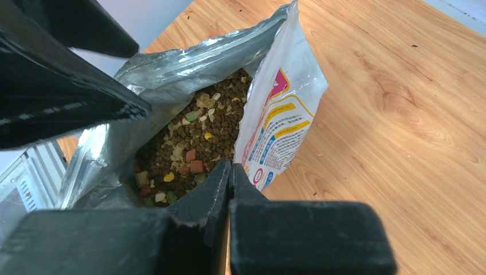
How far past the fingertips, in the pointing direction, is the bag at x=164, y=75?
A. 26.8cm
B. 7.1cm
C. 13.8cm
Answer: B.
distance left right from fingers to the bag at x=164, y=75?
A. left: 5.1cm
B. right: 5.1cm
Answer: A.
